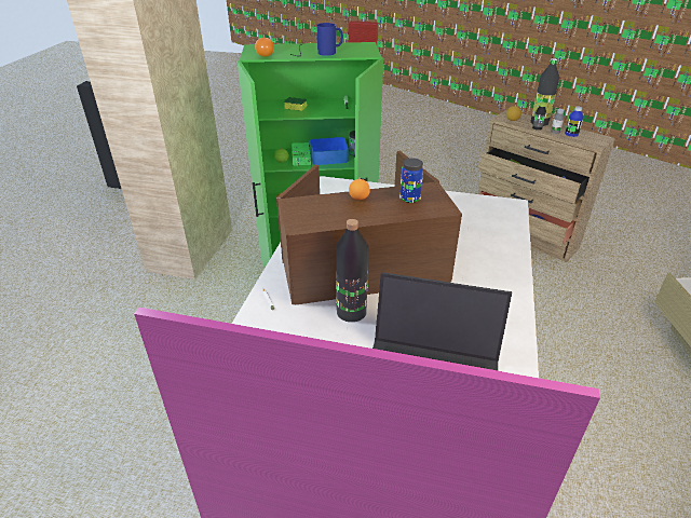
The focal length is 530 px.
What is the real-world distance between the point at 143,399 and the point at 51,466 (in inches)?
14.60

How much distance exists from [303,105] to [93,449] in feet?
5.449

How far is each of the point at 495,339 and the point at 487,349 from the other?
35mm

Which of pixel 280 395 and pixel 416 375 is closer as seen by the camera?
pixel 416 375

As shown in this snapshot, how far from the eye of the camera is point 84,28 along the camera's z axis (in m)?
2.005

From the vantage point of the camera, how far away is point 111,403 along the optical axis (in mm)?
2062

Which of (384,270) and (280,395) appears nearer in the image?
(280,395)

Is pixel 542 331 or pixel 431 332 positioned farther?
pixel 542 331

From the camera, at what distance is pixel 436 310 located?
4.435 feet

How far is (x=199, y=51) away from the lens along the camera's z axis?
2.392 m

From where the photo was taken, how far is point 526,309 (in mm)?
1544

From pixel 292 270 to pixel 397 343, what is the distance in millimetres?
358

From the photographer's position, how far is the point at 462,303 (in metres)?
1.328

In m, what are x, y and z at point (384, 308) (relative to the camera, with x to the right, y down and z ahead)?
(0.104, 0.129, 1.384)

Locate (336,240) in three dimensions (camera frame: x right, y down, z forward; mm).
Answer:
(-25, -52, 1452)

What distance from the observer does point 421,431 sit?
103.3 cm

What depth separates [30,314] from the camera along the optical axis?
8.105 ft

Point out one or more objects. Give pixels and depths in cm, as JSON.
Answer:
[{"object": "jar", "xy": [411, 180], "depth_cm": 149.6}, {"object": "bottle", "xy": [351, 274], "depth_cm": 139.7}]
